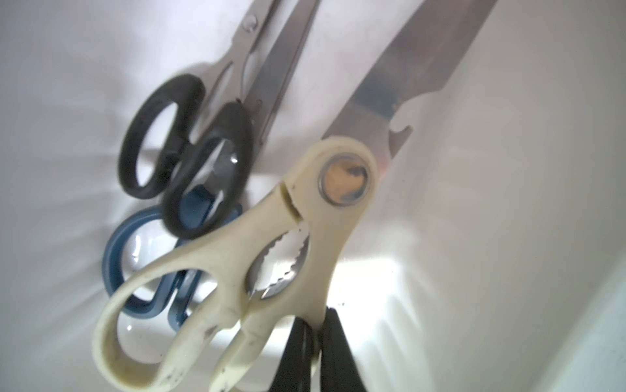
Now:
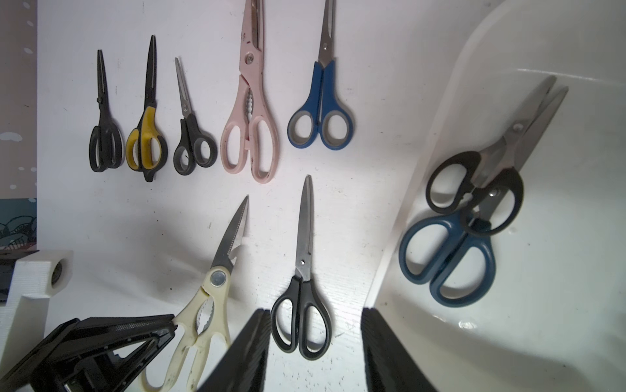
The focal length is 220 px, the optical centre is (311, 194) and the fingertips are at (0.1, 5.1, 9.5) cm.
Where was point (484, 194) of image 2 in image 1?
[203, 156]
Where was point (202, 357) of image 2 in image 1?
out of view
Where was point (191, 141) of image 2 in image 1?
out of view
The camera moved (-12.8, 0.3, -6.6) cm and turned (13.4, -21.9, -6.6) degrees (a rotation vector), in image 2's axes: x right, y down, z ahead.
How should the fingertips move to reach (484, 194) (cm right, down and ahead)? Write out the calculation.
Same point in image 1: (203, 156)
Lens distortion: small
With the camera's turn undone = (203, 156) rotated by (-13.4, 21.9, 6.6) degrees = (297, 203)
Shift in x = 297 - 484 = -187 px
Pixels from centre = 297 - 311 = -14 px
Depth = (focal length * move right - pixels from centre * move ahead) / shift = (220 * (-12.8) - (-14) * (-6.6)) / (-187) = (-2816 - 92.4) / (-187) = -2908.4 / (-187) = 15.6 cm
Right of the camera = (x - centre x) * depth / focal length = (484 - 311) * 15.6 / 220 = 12.3 cm
Down from the camera = (y - centre y) * depth / focal length = (194 - 194) * 15.6 / 220 = 0.0 cm
From the fingertips = (right, down, depth) - fingertips = (12.3, 0.0, 15.6) - (0.1, 5.1, 9.5) = (12.2, -5.1, 6.1) cm
Is that point where the fingertips would close? no
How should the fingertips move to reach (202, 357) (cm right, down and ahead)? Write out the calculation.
Same point in image 1: out of view, so can't triangulate
Estimated depth ≈ 22.6 cm
Right of the camera ≈ -11.3 cm
Down from the camera ≈ 15.7 cm
From the fingertips = (right, down, depth) - fingertips = (-11.3, 15.7, 22.6) - (0.1, 5.1, 9.5) = (-11.4, 10.6, 13.1) cm
Is that point where the fingertips would close? no
